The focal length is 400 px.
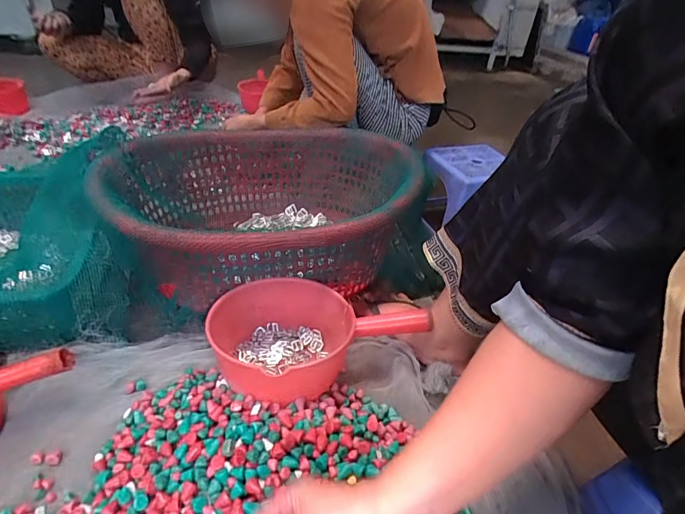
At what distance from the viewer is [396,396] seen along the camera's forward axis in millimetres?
532

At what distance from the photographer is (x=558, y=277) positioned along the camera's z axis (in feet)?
0.839

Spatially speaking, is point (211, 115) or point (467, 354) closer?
point (467, 354)

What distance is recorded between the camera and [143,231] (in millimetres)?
518

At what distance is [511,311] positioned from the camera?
1.028 feet

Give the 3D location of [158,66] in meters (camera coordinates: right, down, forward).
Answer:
(-0.660, -0.684, 1.426)

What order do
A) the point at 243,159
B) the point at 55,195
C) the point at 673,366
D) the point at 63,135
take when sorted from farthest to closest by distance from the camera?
the point at 63,135, the point at 243,159, the point at 55,195, the point at 673,366

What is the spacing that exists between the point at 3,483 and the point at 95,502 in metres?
0.112

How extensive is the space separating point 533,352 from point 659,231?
13.3cm

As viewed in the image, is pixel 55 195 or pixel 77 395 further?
pixel 55 195

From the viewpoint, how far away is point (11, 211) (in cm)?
75.2

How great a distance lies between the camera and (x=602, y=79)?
0.212 metres

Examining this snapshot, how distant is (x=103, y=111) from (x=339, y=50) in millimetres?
908

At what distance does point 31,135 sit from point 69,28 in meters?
0.336

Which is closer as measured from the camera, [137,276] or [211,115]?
[137,276]

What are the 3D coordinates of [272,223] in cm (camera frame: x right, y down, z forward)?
(-15.3, -7.2, 86.1)

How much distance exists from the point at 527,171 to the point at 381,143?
0.475 metres

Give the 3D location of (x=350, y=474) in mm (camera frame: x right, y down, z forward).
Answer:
(9, 231, 423)

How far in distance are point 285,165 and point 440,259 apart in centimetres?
52.7

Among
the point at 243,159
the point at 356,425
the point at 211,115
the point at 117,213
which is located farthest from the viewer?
the point at 211,115

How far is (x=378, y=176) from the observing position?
0.803m

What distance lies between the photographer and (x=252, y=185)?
0.907 metres

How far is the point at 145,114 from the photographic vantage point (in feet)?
4.316
